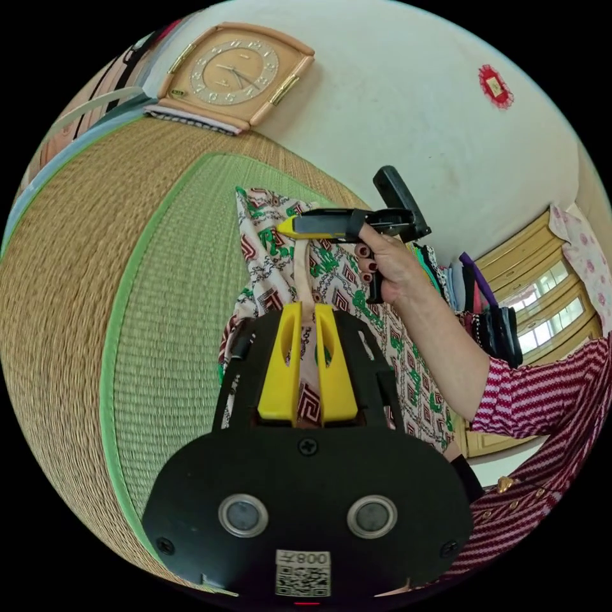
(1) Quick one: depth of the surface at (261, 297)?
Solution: 0.215 metres
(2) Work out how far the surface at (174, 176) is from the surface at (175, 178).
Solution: 0.010 metres
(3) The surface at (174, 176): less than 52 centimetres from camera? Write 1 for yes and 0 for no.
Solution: 1
